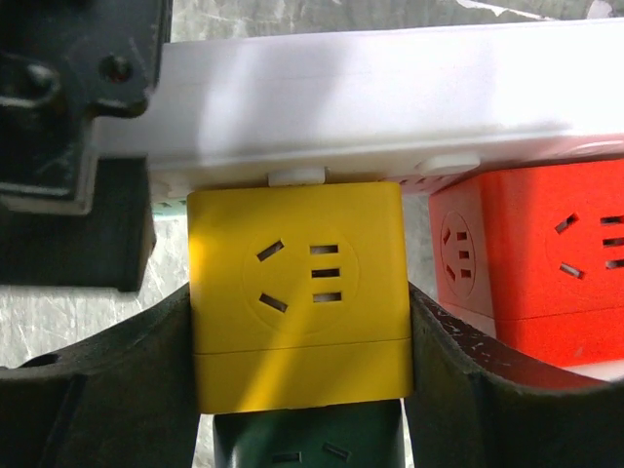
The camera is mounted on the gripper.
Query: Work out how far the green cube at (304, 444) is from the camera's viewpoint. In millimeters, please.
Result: 113 millimeters
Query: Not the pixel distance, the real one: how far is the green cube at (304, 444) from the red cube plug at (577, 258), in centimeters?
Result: 9.3 centimeters
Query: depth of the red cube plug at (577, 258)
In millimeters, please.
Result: 117 millimeters
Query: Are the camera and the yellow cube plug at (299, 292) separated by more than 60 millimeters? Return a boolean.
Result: True
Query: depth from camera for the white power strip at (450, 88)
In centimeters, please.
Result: 9.8 centimeters
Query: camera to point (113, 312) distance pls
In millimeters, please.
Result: 350 millimeters
